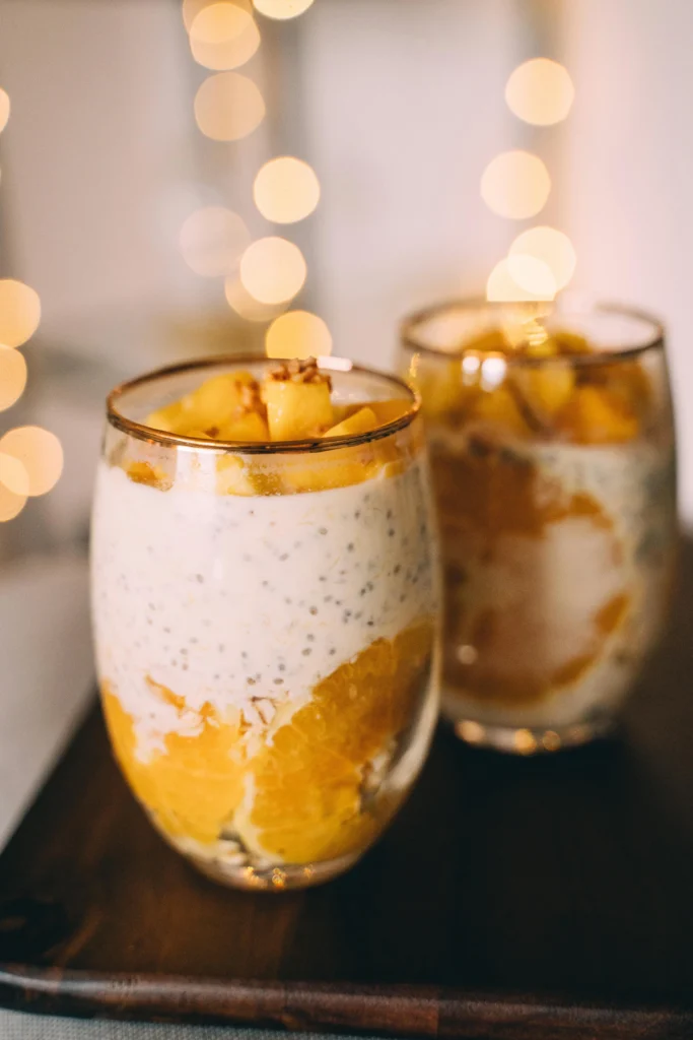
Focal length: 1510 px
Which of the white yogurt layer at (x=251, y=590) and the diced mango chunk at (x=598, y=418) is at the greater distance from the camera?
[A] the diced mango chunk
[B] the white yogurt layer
[A] the diced mango chunk
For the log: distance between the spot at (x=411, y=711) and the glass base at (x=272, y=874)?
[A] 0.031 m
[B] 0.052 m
[B] 0.052 m
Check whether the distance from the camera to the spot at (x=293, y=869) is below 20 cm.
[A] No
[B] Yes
[A] No
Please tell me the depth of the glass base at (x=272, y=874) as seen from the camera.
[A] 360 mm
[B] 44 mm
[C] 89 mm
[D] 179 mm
[A] 360 mm
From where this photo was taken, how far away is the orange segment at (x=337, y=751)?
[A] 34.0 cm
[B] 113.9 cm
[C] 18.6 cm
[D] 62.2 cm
[A] 34.0 cm
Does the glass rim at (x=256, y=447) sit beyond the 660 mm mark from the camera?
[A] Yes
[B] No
[B] No
